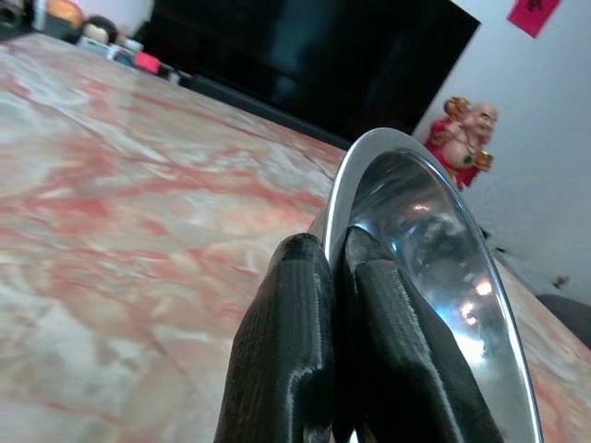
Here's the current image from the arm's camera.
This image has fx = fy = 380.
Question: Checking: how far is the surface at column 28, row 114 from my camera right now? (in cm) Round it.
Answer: 41cm.

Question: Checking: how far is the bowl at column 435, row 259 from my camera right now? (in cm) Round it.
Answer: 21cm.

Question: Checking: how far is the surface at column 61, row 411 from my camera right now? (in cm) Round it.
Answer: 18cm.

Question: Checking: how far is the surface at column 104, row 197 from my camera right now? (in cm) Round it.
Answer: 34cm.

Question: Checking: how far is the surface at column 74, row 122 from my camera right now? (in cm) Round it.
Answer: 44cm.

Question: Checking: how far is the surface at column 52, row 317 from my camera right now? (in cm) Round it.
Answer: 22cm.

